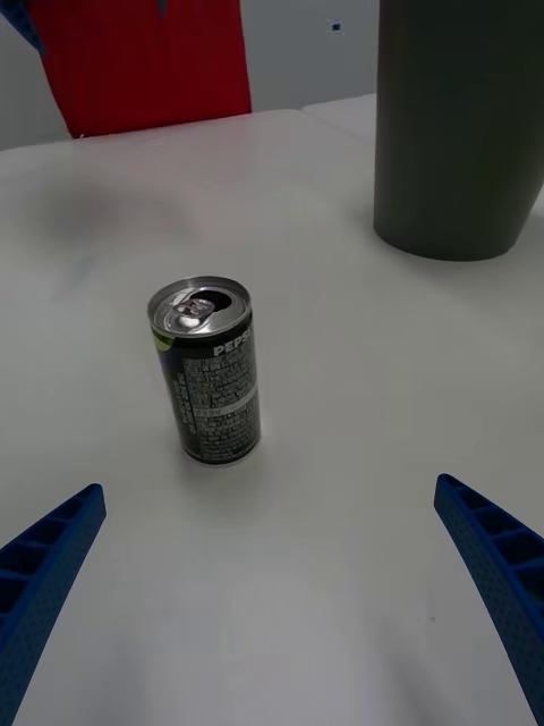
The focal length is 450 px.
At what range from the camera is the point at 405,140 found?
0.398m

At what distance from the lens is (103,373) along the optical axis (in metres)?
0.332

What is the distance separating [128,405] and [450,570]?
22.0 centimetres

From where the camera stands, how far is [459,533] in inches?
5.05

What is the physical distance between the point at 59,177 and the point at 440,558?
702mm

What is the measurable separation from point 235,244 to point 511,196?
27.4cm

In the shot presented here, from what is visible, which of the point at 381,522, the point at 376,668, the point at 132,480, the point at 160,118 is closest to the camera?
the point at 376,668

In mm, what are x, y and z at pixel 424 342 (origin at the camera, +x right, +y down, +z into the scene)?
(126, -19, 356)

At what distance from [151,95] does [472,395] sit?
813mm

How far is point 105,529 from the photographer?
23.9 centimetres

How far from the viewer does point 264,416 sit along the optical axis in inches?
11.85

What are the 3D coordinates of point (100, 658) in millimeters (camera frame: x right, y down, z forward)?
(-73, 128, 192)

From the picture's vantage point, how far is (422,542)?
23.3 centimetres

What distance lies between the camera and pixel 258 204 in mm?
566

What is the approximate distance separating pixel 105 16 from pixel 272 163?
1.278ft

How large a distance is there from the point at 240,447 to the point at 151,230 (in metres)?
0.346

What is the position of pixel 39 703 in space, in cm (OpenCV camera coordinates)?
(-9.3, 13.7, 17.9)

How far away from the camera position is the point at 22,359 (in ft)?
1.121

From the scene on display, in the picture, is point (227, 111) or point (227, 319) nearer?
point (227, 319)

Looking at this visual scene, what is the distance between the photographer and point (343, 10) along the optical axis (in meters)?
1.600

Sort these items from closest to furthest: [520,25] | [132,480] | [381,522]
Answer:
[381,522] < [132,480] < [520,25]

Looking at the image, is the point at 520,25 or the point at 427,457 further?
the point at 520,25

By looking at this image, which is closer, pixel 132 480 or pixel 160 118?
pixel 132 480
